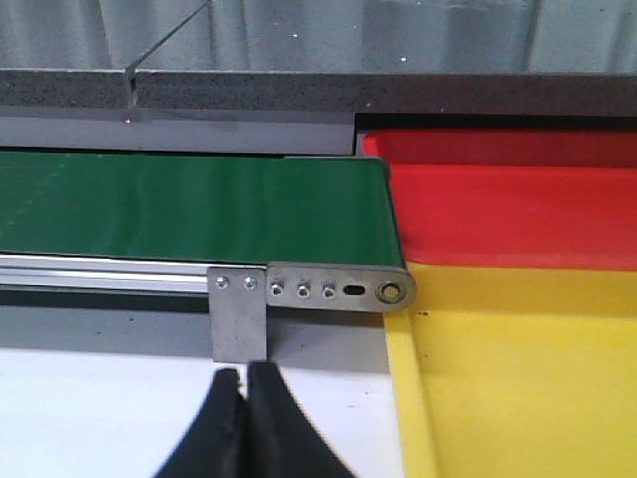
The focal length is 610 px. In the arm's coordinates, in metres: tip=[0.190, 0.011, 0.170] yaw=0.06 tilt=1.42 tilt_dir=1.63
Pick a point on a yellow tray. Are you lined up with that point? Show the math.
Yellow tray: pixel (544, 410)
Where the gripper would land if lowered vertically: below the picture
Gap right in the picture ≈ 0.148 m
Gap up in the picture ≈ 0.159 m
Picture right, in the arm's axes = (cos(yaw), sin(yaw)) = (cos(0.06), sin(0.06)) = (0.998, 0.060)
Picture up, in the arm's axes = (-sin(yaw), cos(yaw)) = (-0.060, 0.998)
Move = gap right × picture right + gap up × picture up = 0.148 × (0.998, 0.060) + 0.159 × (-0.060, 0.998) = (0.138, 0.168) m
Target = tip + move = (0.190, 0.011) + (0.138, 0.168) = (0.328, 0.179) m
Distance to move = √(0.138² + 0.168²) = 0.217 m
Lined up (within 0.02 m)? 0.217 ≥ 0.02, so no
